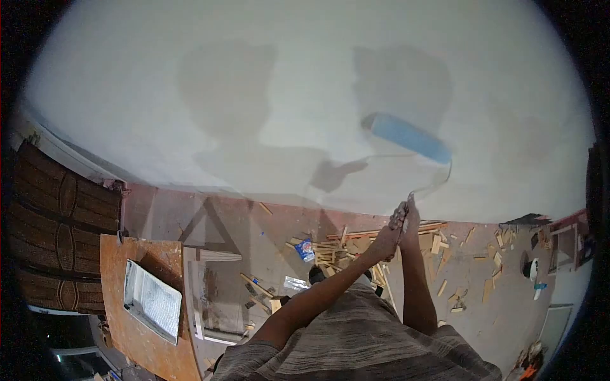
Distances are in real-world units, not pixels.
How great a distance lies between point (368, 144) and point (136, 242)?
1.111 meters

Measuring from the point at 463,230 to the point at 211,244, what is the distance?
2.382 m

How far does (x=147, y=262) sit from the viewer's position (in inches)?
24.91

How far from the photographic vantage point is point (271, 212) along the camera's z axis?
4.968ft

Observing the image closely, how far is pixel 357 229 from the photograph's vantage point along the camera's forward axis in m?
1.468

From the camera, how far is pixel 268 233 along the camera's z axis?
4.866ft

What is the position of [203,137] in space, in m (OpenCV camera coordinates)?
(-0.391, -0.210, 0.666)

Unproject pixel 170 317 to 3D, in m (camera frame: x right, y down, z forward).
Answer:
(-0.550, 0.518, 0.528)

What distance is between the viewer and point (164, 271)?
2.005ft

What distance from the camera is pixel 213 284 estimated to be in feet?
4.411

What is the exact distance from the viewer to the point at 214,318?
1232 millimetres

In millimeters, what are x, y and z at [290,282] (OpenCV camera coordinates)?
(-105, 690, 1360)

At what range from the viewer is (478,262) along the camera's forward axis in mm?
1373

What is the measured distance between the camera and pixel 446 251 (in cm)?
135.9
